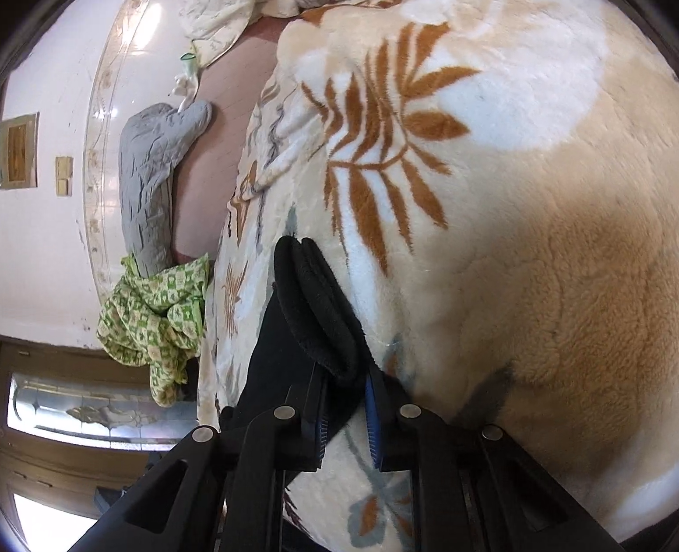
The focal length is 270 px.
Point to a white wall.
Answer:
(40, 251)

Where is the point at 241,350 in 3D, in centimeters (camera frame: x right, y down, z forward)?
(-13.6, 10.2, 34.8)

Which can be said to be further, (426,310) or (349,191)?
(349,191)

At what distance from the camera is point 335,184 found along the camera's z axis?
5.03 inches

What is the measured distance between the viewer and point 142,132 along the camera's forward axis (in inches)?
19.50

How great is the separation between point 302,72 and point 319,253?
0.382ft

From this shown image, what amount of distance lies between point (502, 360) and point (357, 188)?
0.303 ft

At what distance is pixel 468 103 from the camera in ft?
0.211

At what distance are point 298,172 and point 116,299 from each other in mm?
846

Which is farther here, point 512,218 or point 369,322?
point 369,322

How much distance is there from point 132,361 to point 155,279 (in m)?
0.382

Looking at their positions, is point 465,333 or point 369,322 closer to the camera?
point 465,333

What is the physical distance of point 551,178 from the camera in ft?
0.161

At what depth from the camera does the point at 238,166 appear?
54.7 cm

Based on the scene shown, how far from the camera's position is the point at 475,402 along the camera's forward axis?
72 millimetres

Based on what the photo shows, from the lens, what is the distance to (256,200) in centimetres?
35.6

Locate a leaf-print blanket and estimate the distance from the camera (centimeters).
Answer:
(533, 234), 5.7 centimeters

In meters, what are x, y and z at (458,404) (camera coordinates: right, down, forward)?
(0.040, 0.043, 0.077)

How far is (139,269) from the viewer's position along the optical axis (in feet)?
2.339
